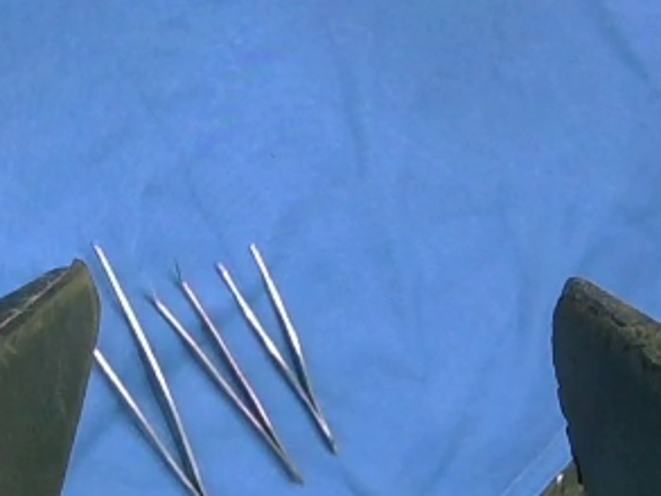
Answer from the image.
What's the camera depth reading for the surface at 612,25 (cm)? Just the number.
46.3
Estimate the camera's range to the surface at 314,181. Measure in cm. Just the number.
37.7
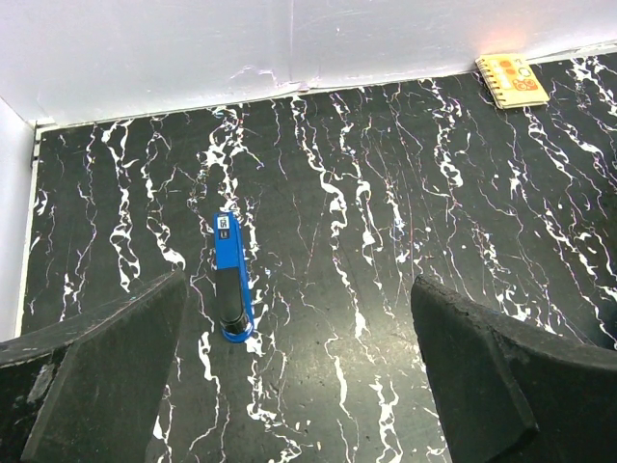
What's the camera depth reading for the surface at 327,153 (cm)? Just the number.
53.6
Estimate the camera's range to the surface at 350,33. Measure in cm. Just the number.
52.2
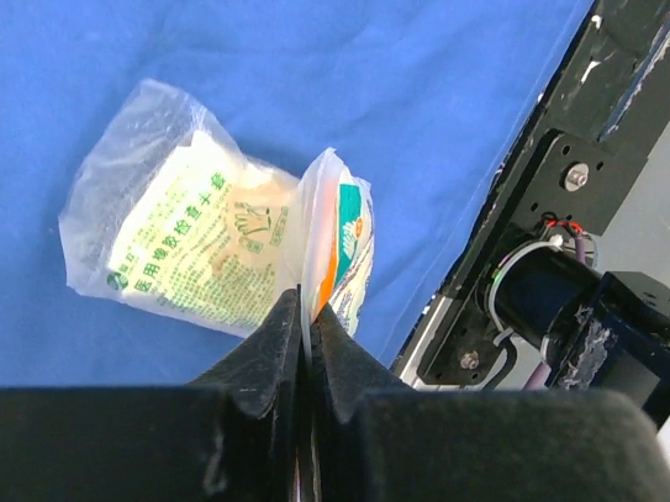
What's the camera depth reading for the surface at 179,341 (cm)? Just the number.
24.1
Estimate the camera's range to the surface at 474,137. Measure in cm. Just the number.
26.4
